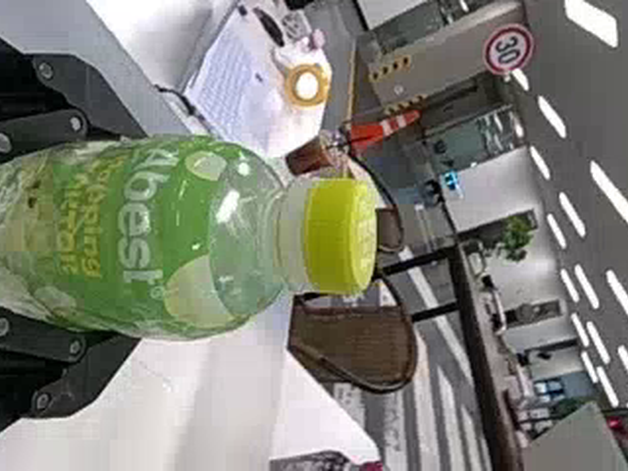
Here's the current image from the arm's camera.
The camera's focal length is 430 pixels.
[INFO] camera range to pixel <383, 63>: 7506 millimetres
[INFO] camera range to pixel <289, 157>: 1003 millimetres
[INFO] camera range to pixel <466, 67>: 7295 millimetres
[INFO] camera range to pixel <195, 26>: 850 millimetres
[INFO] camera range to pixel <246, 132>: 871 millimetres
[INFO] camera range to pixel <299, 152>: 1000 millimetres
